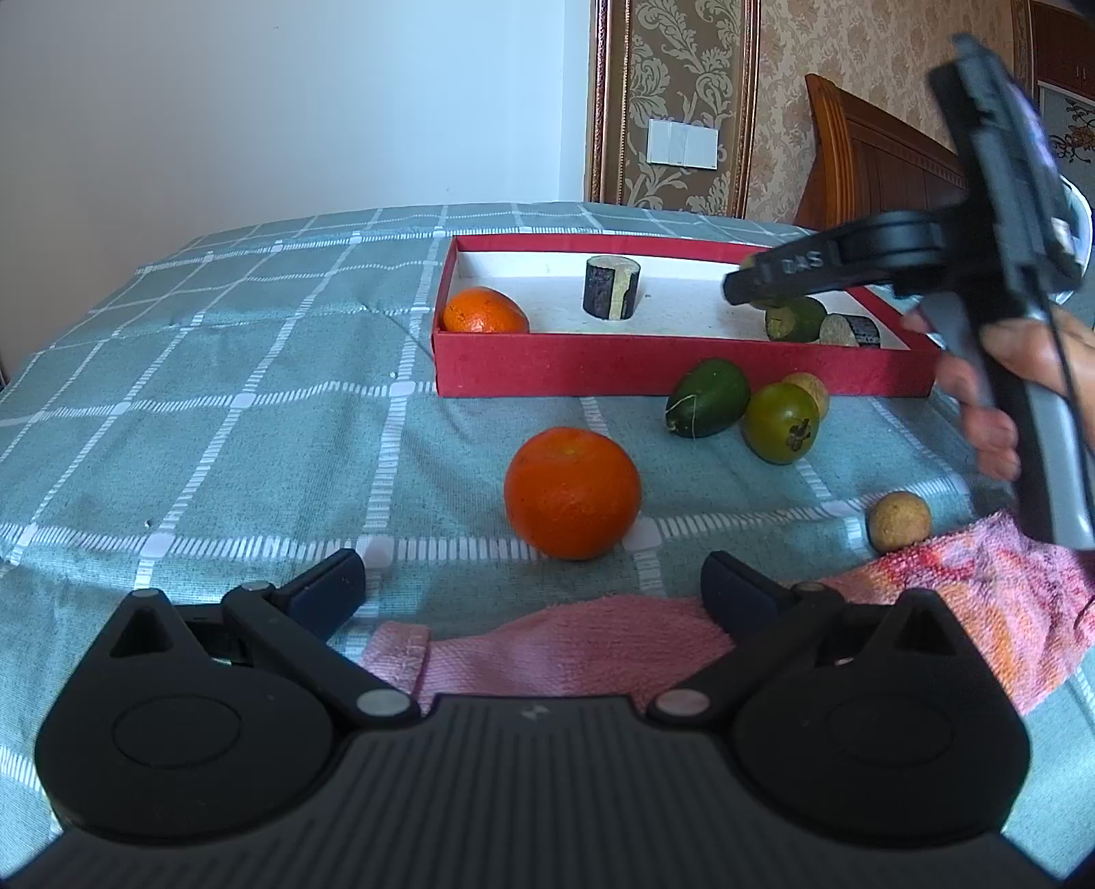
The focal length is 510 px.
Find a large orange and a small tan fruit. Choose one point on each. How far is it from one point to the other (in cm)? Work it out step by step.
Large orange: pixel (572, 483), depth ≈ 14.8 cm
Small tan fruit: pixel (898, 520), depth ≈ 15.0 cm
Difference in the image plane ≈ 12.4 cm
Depth difference = 15.0 − 14.8 = 0.2 cm
Straight-line distance = √(difference in the image plane² + depth difference²) = √(12.4² + 0.2²) = 12.4 cm
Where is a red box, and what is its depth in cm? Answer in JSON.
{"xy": [477, 365], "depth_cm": 22.5}
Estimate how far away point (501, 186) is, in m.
0.863
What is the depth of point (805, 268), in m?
0.173
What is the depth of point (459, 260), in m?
0.368
